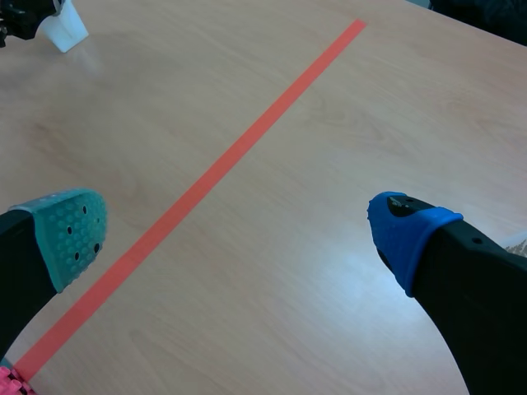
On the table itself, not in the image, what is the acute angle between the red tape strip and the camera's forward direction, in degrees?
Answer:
36
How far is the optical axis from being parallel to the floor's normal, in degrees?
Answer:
27
